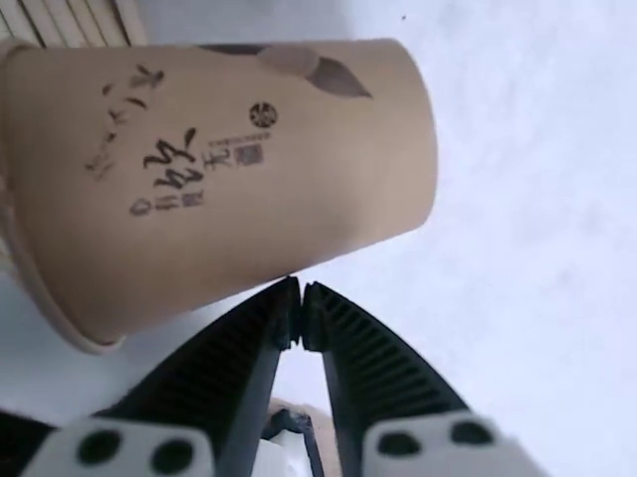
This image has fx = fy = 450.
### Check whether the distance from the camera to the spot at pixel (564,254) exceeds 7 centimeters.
Yes

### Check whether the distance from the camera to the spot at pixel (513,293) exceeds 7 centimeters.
Yes

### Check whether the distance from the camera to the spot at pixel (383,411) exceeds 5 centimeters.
Yes

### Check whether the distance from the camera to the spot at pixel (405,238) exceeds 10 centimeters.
Yes

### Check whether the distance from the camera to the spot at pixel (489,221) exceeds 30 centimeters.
No

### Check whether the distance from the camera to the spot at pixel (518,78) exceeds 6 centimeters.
Yes

